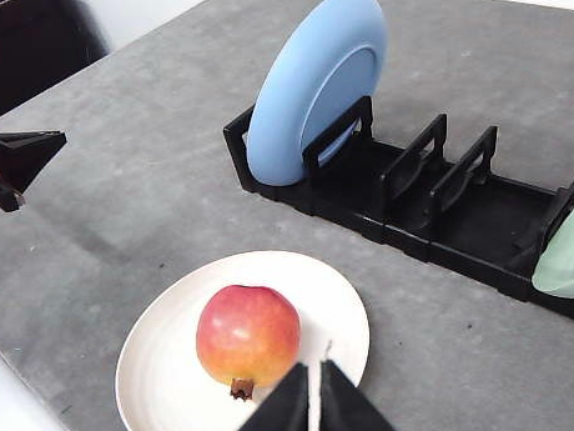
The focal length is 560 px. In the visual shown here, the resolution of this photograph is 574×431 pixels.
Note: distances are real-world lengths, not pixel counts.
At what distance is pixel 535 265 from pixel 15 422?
17.00 inches

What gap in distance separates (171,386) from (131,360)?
0.040 meters

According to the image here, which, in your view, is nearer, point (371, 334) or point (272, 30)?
point (371, 334)

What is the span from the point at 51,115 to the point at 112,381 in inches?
20.12

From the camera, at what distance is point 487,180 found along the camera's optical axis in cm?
53.6

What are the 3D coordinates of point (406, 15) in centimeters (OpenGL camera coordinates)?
(17.9, 29.9, -86.0)

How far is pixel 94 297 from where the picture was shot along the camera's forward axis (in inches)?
21.61

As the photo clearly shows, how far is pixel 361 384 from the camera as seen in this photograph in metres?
0.421

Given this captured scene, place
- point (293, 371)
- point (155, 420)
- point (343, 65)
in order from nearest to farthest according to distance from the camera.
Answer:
point (293, 371) < point (155, 420) < point (343, 65)

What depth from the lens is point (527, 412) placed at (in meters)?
0.376

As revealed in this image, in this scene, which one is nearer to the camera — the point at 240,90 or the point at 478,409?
the point at 478,409

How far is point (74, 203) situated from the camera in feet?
2.210

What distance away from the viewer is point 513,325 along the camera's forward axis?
1.410ft

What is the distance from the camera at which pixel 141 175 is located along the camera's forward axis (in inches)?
27.15

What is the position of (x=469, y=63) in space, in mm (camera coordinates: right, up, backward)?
(233, 194, -723)

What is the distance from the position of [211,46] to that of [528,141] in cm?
53.2

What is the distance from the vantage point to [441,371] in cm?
41.4

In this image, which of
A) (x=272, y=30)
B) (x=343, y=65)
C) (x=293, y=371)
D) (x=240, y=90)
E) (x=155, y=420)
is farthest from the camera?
(x=272, y=30)

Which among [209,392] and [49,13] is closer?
[209,392]

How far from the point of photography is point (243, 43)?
0.905 metres

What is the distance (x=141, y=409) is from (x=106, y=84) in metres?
0.605

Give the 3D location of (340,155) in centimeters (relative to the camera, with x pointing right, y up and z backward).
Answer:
(5.5, 6.2, -58.8)

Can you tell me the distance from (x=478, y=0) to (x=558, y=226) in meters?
0.522
